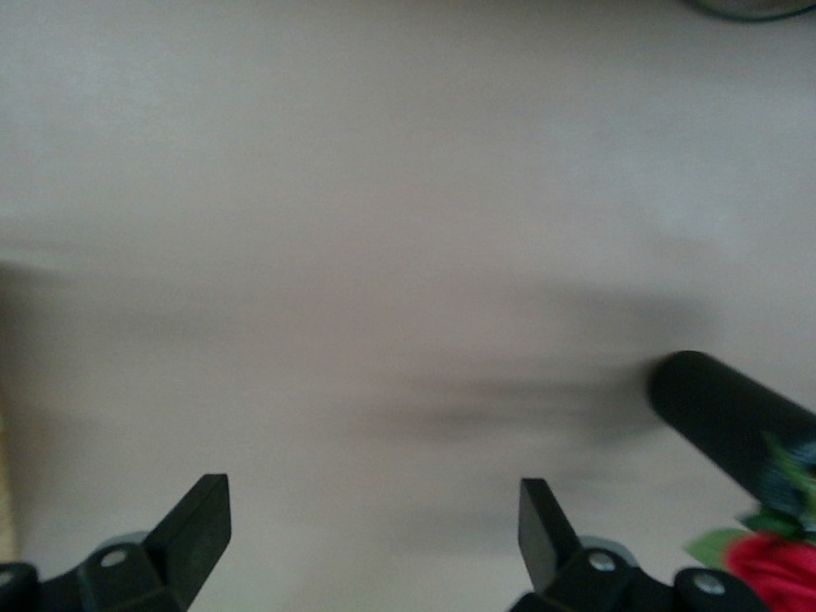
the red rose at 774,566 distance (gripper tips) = 9.3 in
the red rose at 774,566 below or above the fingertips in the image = below
